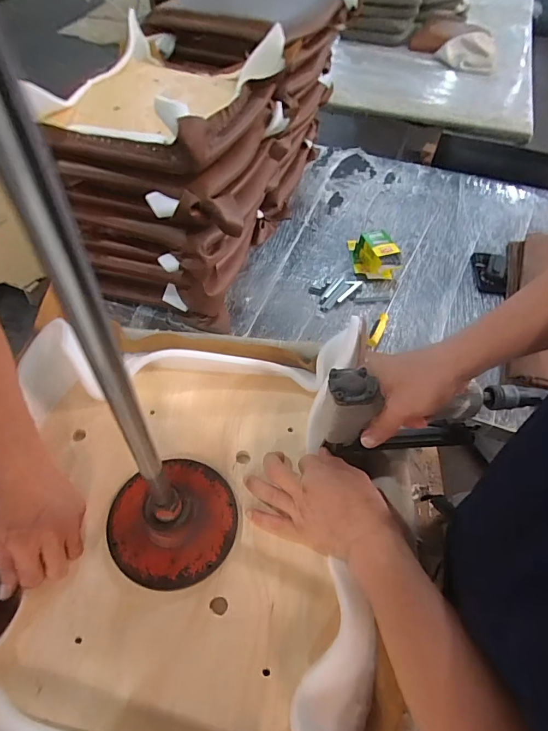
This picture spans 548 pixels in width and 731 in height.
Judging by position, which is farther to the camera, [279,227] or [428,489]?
[279,227]

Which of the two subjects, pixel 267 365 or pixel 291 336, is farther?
pixel 291 336

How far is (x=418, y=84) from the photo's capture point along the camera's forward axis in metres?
2.33

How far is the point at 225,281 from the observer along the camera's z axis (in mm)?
1098

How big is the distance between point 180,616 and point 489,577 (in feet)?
1.00

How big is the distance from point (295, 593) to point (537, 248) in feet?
3.91

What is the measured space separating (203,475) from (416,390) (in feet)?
0.87

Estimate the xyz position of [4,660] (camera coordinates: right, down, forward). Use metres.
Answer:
(-0.264, 0.290, 0.394)

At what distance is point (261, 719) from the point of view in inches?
15.16

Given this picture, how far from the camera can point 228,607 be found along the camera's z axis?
1.432 ft

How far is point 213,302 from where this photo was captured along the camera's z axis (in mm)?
1090

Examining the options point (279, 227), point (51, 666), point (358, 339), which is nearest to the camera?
point (51, 666)

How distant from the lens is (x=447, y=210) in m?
1.45

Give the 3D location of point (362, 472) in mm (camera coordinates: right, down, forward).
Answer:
(101, 124, 484)

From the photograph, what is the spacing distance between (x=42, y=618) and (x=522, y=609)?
435 mm

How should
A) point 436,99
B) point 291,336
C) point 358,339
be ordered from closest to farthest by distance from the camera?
point 358,339 → point 291,336 → point 436,99

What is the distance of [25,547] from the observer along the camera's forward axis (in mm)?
390

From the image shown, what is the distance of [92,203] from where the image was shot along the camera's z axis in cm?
94.6

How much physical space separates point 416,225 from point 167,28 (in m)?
0.90

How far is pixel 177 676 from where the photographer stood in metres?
0.40

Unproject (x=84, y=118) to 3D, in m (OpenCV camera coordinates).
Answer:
(-0.395, -0.514, 0.875)

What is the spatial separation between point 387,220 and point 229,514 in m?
1.21

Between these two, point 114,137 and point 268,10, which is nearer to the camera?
point 114,137
